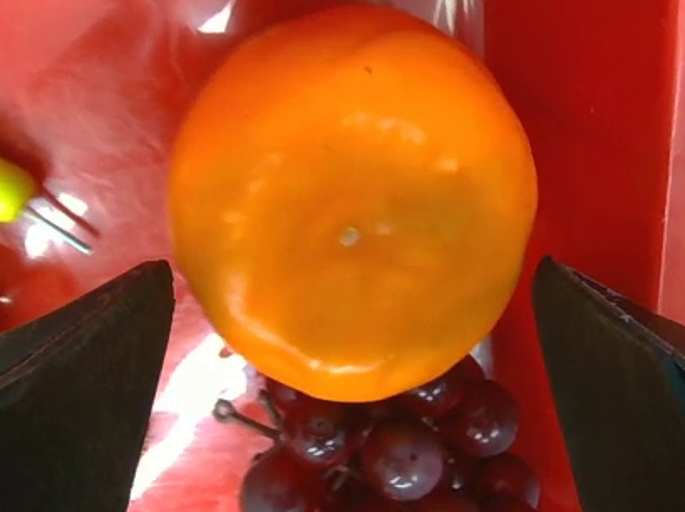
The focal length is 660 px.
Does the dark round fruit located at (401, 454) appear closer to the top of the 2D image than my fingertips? No.
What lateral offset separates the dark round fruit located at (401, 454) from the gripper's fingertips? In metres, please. Roughly 0.012 metres to the right.
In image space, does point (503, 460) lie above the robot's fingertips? No.
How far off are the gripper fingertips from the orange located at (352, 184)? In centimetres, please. Approximately 3.6 centimetres.
